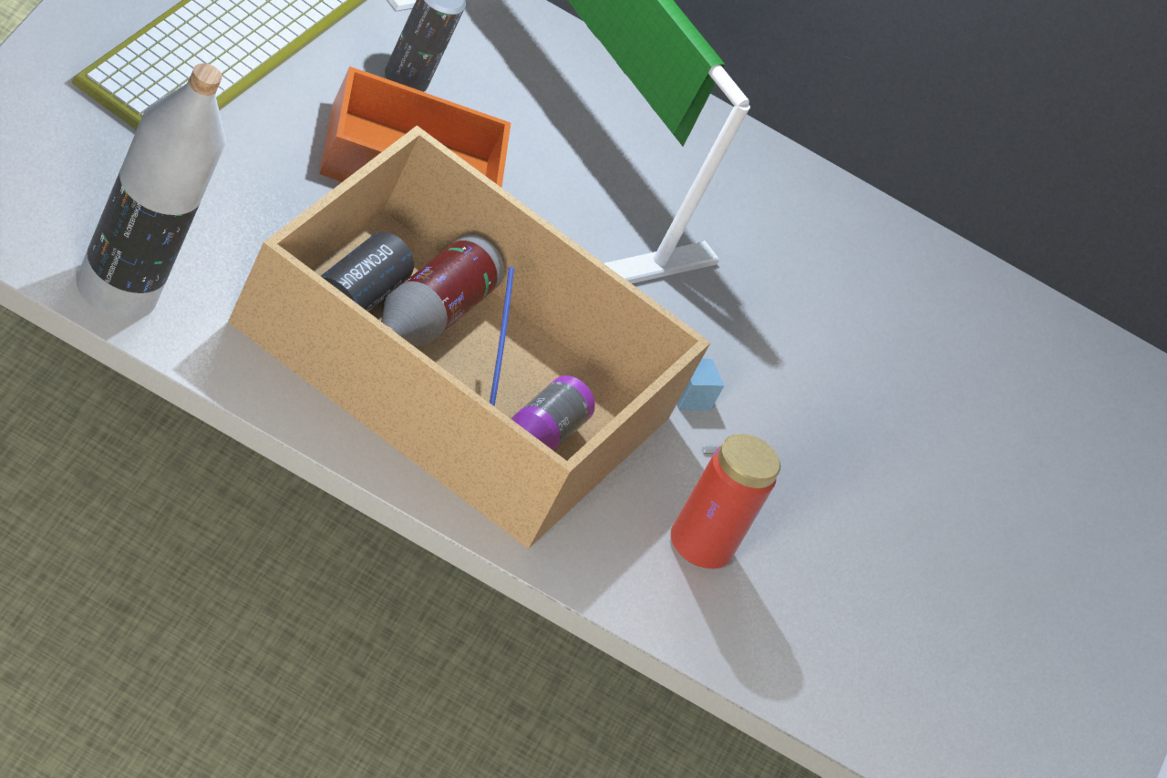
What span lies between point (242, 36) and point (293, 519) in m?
0.931

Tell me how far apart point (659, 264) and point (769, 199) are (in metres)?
0.234

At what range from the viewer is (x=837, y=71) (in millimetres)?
5066

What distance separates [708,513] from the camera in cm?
451.7

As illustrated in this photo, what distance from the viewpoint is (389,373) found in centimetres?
448.0

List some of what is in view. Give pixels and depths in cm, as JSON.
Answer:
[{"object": "bottle", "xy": [154, 199], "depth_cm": 439.4}, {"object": "can", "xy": [423, 42], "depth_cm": 487.8}]

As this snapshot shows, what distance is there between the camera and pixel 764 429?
187.46 inches

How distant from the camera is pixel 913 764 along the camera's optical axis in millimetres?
4482

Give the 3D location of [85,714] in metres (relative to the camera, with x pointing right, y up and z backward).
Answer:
(-0.601, -0.393, -5.255)

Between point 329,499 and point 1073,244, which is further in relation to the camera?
point 329,499

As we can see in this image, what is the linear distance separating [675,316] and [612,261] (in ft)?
0.716

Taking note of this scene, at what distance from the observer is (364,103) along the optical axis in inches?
191.46

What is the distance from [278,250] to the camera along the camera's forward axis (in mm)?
4485

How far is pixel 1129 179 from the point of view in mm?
5008

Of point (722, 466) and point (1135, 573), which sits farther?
point (1135, 573)

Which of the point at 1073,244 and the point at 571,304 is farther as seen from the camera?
the point at 1073,244

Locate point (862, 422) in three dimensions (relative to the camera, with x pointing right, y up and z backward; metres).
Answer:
(0.310, -0.037, -4.832)

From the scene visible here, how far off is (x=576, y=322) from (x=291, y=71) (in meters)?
0.465
